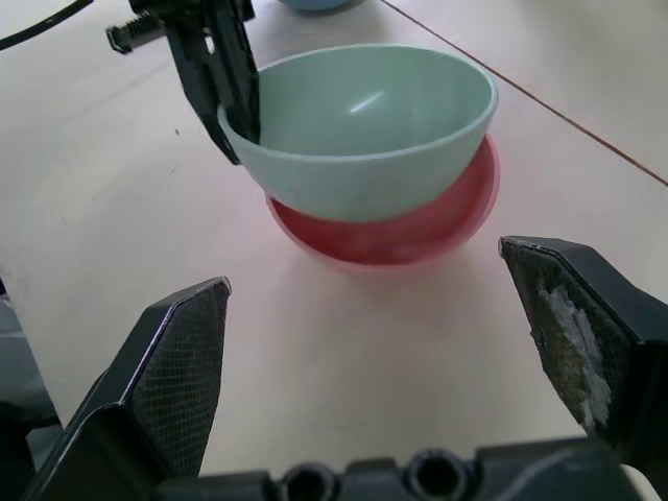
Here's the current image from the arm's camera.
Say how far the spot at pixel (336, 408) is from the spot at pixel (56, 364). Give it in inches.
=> 6.3
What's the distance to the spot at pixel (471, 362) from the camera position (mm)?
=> 214
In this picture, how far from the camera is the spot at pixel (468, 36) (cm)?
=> 34.7
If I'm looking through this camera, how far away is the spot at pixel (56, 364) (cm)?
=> 23.1
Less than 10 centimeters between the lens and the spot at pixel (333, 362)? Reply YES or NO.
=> NO
